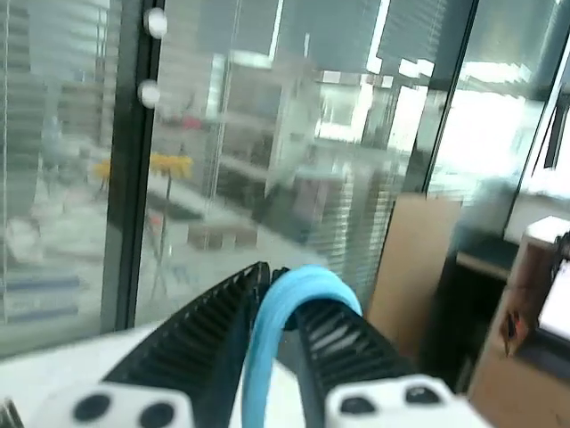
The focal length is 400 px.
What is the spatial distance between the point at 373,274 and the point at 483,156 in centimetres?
72.4

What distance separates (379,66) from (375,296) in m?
0.683

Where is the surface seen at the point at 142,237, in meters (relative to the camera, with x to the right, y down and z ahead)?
(-0.267, 0.041, 0.710)

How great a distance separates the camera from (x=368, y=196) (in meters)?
1.163

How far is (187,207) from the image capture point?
77.1cm

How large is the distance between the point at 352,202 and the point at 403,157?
24.5 centimetres

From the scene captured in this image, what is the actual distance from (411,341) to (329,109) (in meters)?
1.071

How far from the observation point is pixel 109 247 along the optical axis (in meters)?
0.696

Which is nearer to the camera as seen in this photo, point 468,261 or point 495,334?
point 495,334

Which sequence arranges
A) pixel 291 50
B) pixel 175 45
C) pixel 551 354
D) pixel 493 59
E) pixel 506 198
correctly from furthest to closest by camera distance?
pixel 506 198 > pixel 493 59 > pixel 551 354 > pixel 291 50 > pixel 175 45

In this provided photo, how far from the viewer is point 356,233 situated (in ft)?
3.867

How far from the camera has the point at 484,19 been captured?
1.300 meters

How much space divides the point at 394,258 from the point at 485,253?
68.3cm

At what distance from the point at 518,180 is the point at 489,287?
22.25 inches

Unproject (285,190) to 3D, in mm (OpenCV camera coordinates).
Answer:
(-19, -56, 937)

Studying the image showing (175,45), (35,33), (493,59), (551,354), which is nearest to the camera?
(35,33)

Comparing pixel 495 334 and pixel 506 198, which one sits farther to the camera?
pixel 506 198

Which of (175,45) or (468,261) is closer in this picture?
(175,45)

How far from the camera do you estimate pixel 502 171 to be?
5.935 feet

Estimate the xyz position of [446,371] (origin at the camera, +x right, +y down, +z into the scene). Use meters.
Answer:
(0.755, 0.774, 1.988)

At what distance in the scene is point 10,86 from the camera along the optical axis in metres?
0.537

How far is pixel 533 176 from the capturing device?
209.4 cm

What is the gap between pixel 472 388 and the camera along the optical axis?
1.216 metres
